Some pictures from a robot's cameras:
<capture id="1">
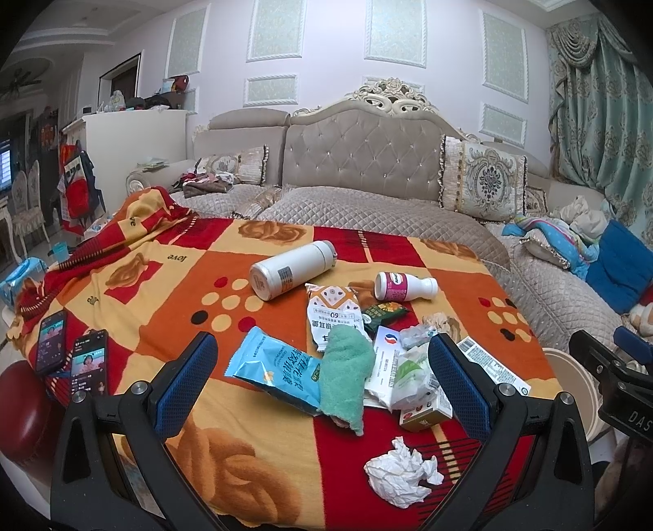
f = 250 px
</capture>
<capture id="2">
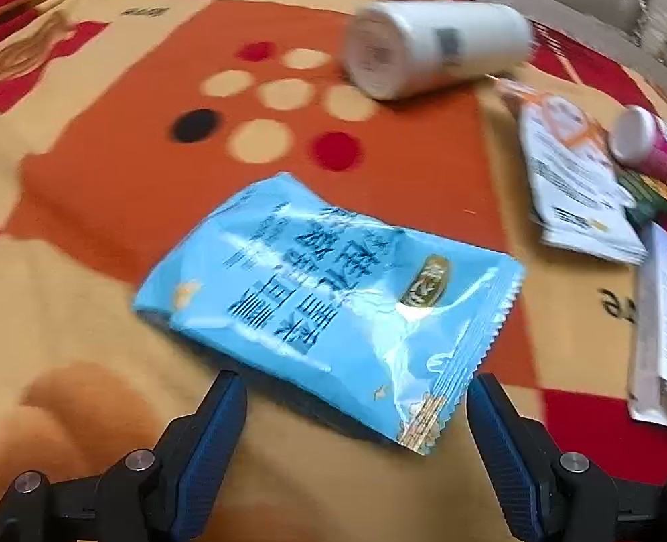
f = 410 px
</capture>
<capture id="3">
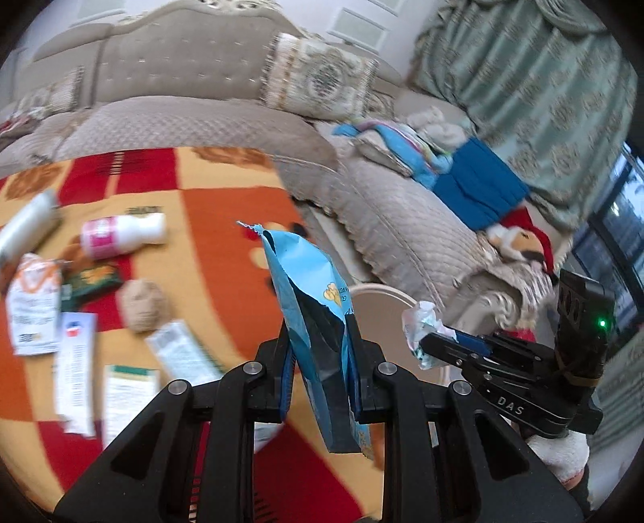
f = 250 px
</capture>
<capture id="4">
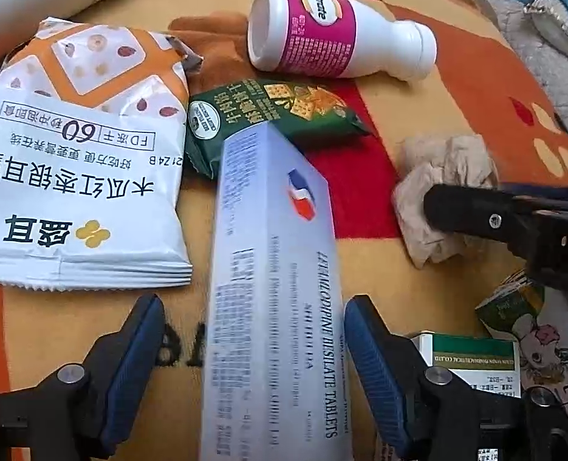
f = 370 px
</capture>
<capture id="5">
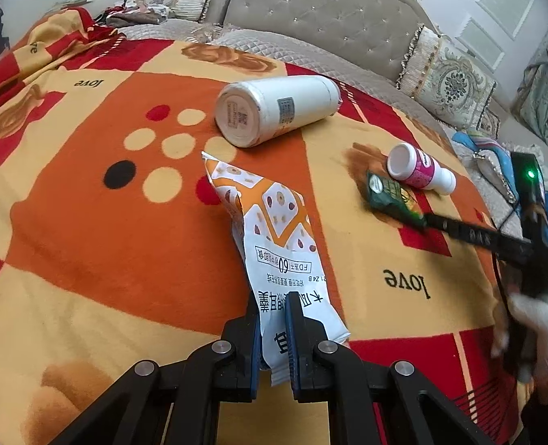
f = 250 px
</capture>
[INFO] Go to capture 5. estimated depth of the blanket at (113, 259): 0.134 m
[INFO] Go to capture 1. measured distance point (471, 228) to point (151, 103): 2.457 m
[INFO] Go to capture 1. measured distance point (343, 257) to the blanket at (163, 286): 0.384 m
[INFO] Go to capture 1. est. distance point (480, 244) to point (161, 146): 2.349 m
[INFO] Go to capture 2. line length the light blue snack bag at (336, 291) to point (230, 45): 0.245 m
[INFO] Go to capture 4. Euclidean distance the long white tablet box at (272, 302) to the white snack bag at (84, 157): 0.083 m
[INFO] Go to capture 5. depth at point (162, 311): 0.126 m
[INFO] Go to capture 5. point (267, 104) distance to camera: 0.196 m
